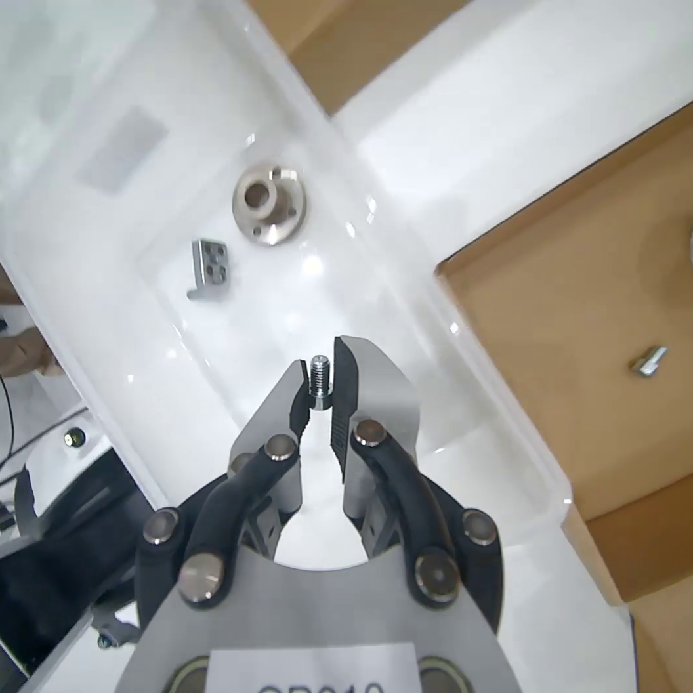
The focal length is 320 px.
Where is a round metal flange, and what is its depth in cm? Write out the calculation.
Location: (270, 205)
Endpoints: (258, 244), (279, 165)
Size in the image = √((279 - 258)² + (244 - 165)²) = 82 px
True size ≈ 6.1 cm
Depth = focal length × true size / size in the image = 320 × 6.1 / 82 = 23.8 cm
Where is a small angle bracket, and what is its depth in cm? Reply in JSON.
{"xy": [211, 269], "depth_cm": 24.2}
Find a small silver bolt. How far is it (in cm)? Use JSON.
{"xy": [318, 384], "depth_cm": 11.7}
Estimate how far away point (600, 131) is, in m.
0.179
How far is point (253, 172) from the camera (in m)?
0.236
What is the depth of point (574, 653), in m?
0.235
